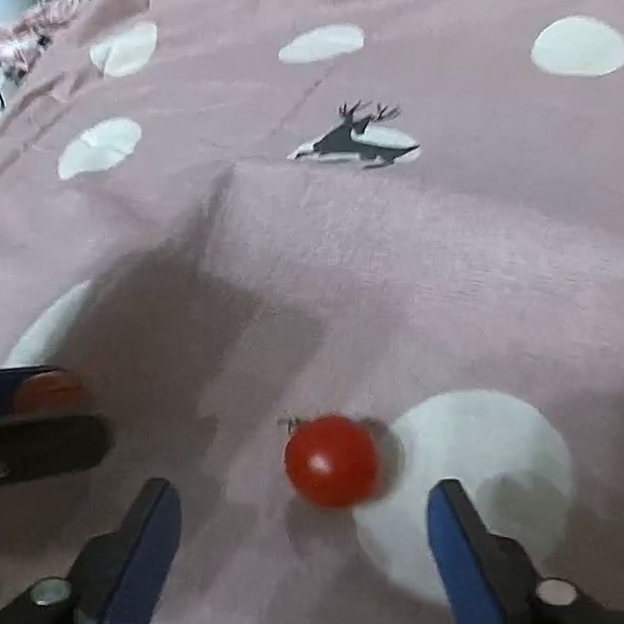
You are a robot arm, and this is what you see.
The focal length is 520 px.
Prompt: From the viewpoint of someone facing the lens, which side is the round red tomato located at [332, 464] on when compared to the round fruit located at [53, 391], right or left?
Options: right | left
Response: left

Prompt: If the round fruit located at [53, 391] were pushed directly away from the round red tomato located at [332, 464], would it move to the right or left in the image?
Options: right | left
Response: left

